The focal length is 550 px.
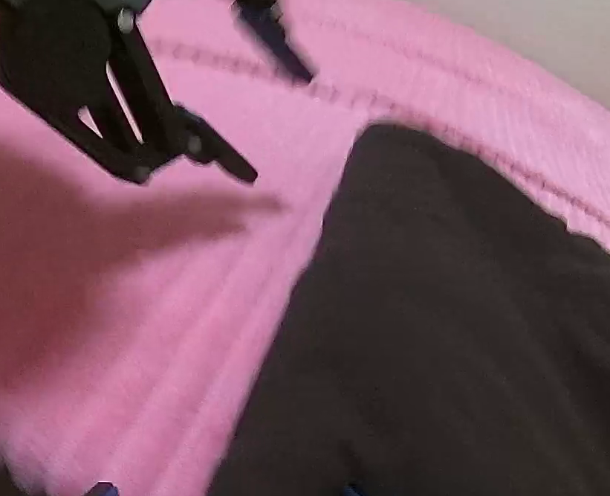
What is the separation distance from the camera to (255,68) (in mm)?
355

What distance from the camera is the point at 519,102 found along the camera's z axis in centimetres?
54.2

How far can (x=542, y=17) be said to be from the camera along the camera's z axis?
3.964 feet

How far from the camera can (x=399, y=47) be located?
52.8 cm

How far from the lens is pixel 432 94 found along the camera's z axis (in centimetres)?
43.5

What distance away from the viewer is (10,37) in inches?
5.12

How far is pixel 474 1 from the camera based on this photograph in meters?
1.257

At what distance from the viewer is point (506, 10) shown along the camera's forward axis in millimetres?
1235

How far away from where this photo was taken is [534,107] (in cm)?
55.7
